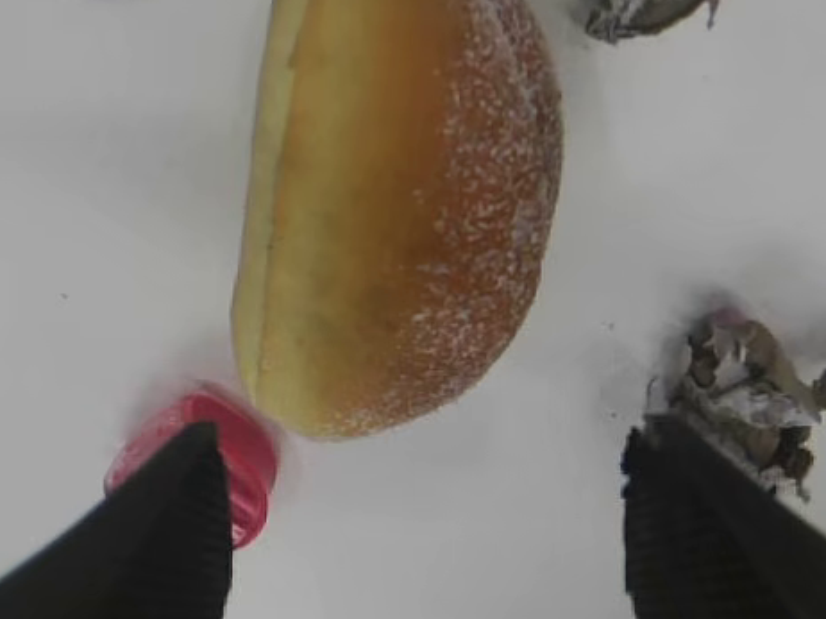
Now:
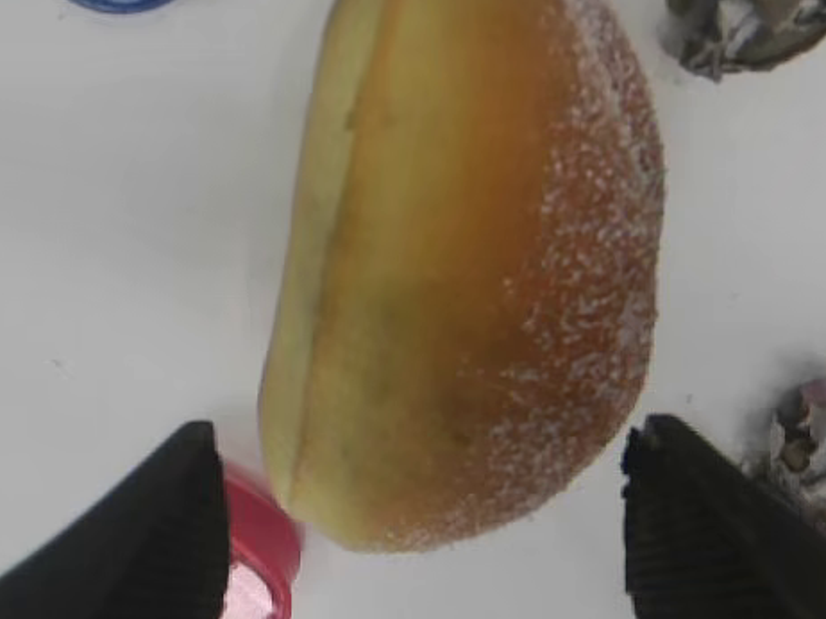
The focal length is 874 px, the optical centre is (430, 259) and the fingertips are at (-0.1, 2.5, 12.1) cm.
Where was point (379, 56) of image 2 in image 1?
[313, 9]
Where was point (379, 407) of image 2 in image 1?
[323, 300]
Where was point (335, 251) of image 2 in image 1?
[283, 169]
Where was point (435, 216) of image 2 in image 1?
[360, 138]
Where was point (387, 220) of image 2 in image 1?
[322, 142]
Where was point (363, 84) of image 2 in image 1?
[301, 32]
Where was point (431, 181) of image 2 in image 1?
[356, 109]
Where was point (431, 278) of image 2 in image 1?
[358, 188]
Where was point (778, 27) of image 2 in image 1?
out of view
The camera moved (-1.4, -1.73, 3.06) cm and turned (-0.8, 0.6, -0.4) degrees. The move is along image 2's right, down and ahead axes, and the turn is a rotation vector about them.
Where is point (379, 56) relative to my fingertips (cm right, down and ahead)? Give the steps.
In image 1: (313, 9)
Lens distortion: small
Corrected for the turn = (313, 9) rotated by (0.8, -0.6, 0.4) degrees = (305, -5)
Disparity in x = 305 - 379 = -74 px
Pixels from centre = 305 - 430 = -125 px
Depth = (focal length * move right - pixels from centre * move ahead) / disparity = (874 * (-1.4) - (-125) * 3.06) / (-74) = (-1223.6 - (-382.5)) / (-74) = -841.1 / (-74) = 11.4 cm
Right of the camera = (x - centre x) * depth / focal length = (379 - 430) * 11.4 / 874 = -0.7 cm
Down from the camera = (y - centre y) * depth / focal length = (56 - 259) * 11.4 / 874 = -2.6 cm
Offset = (right, down, depth) - fingertips = (-0.7, -2.6, 11.4) - (-0.1, 2.5, 12.1) = (-0.6, -5.1, -0.7) cm
Between the fingers? no
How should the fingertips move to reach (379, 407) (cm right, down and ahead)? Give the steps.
In image 1: (323, 300)
Lens distortion: small
Corrected for the turn = (323, 300) rotated by (0.8, -0.6, 0.4) degrees = (314, 287)
Disparity in y = 287 - 407 = -120 px
Pixels from centre = 287 - 259 = 28 px
Depth = (focal length * move down - pixels from centre * move ahead) / disparity = (874 * (-1.73) - 28 * 3.06) / (-120) = (-1512.02 - 85.68) / (-120) = -1597.7 / (-120) = 13.3 cm
Right of the camera = (x - centre x) * depth / focal length = (379 - 430) * 13.3 / 874 = -0.8 cm
Down from the camera = (y - centre y) * depth / focal length = (407 - 259) * 13.3 / 874 = 2.3 cm
Offset = (right, down, depth) - fingertips = (-0.8, 2.3, 13.3) - (-0.1, 2.5, 12.1) = (-0.7, -0.2, 1.2) cm
Between the fingers? maybe
